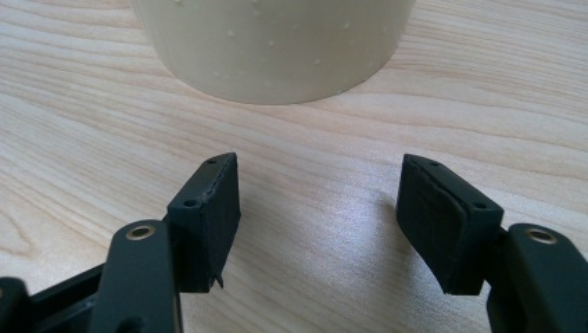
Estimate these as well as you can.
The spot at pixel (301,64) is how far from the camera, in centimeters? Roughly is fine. 11
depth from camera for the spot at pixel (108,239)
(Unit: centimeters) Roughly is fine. 10
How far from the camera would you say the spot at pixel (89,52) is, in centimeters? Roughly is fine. 15
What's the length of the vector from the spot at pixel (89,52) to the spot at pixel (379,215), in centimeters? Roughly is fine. 16
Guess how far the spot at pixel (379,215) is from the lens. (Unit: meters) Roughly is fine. 0.11
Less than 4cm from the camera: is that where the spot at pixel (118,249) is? Nope
